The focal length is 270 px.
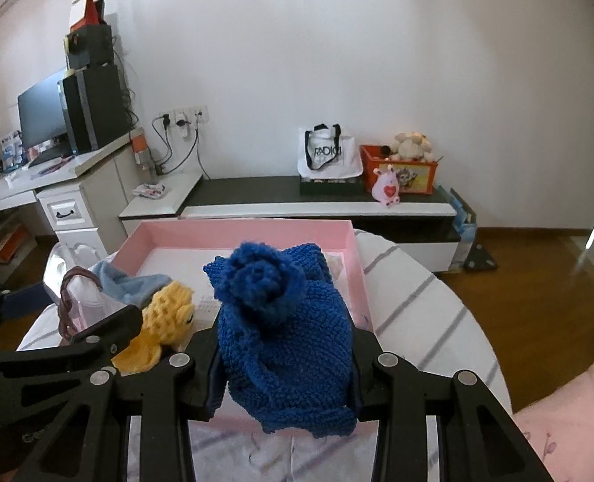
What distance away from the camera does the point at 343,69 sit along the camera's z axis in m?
1.102

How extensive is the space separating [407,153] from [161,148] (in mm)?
1284

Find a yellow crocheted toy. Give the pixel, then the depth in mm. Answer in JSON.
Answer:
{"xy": [165, 322], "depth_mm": 216}

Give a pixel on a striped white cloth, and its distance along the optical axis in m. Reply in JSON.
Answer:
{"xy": [431, 309], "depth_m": 0.283}

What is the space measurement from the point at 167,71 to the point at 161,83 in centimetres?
7.7

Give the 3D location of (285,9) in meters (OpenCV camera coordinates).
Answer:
(-0.034, -1.059, 0.920)

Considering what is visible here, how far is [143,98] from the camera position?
1.145m

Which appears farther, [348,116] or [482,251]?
[482,251]

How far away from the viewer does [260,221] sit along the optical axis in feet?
1.156

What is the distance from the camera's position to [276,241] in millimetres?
366

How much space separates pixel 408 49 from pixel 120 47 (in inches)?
58.30

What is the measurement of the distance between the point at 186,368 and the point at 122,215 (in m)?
1.307

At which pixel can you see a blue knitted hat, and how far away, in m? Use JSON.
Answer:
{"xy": [285, 335], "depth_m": 0.084}

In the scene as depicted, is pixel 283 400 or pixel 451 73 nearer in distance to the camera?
pixel 283 400

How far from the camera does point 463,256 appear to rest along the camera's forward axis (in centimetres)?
130.0

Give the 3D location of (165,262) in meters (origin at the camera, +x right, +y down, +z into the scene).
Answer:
(-0.185, 0.031, 0.352)

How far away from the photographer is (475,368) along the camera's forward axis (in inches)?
8.47

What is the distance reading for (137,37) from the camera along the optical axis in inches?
36.91

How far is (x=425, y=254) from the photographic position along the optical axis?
3.994ft

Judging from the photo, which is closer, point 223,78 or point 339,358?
point 339,358

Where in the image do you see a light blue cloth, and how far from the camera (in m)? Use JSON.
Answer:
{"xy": [126, 284], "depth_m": 0.259}
